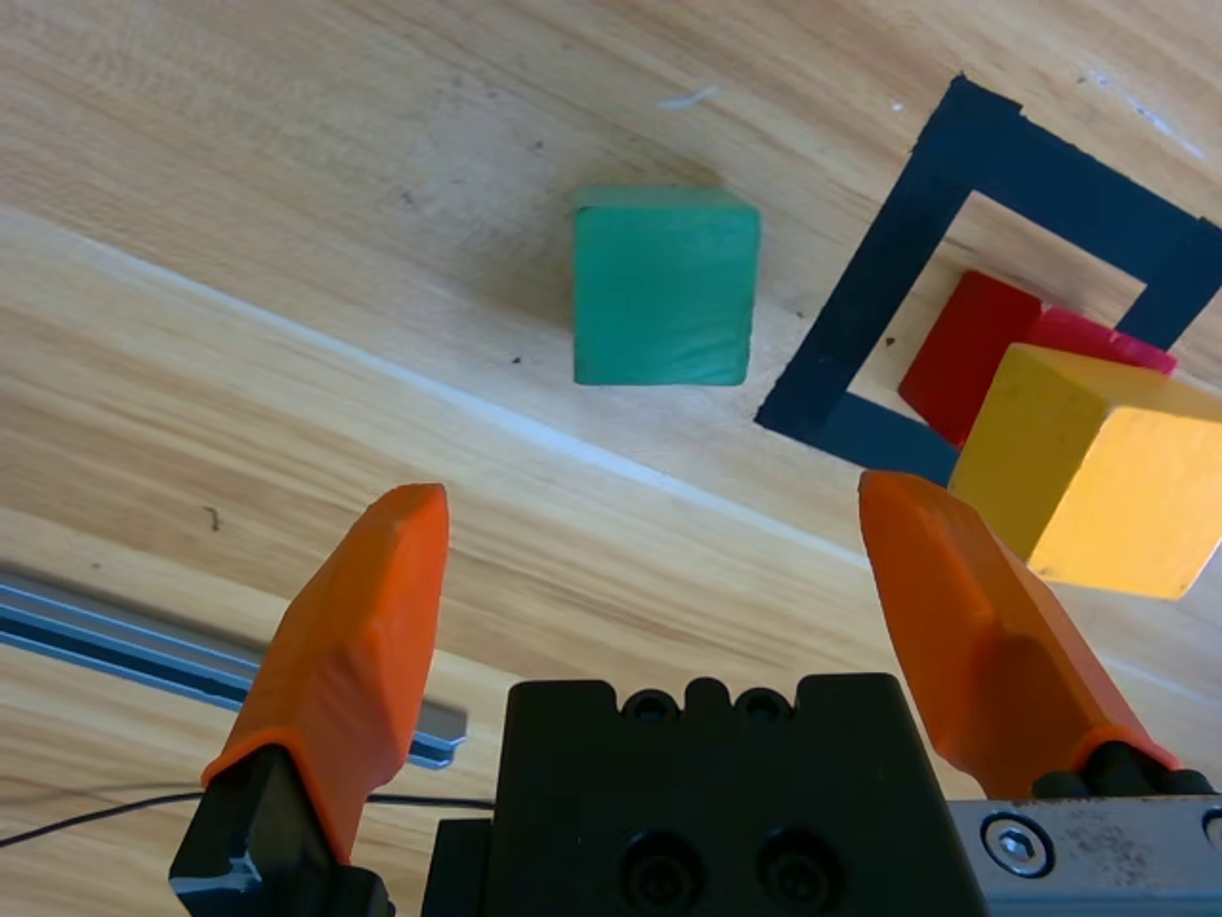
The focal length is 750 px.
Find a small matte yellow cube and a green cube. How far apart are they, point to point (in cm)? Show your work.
Small matte yellow cube: at (1089, 467), depth: about 14.5 cm
Green cube: at (663, 256), depth: about 16.2 cm
Offset across the image: about 9.4 cm
Depth offset = 16.2 - 14.5 = 1.7 cm
Straight-line distance = sqrt(offset across the image^2 + depth offset^2) = sqrt(9.4^2 + 1.7^2) = 9.6 cm
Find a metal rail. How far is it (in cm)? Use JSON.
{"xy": [65, 625], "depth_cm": 23.1}
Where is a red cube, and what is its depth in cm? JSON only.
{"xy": [986, 316], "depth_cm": 19.2}
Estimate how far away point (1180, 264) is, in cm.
20.9
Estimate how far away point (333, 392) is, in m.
0.21
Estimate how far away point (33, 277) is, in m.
0.20
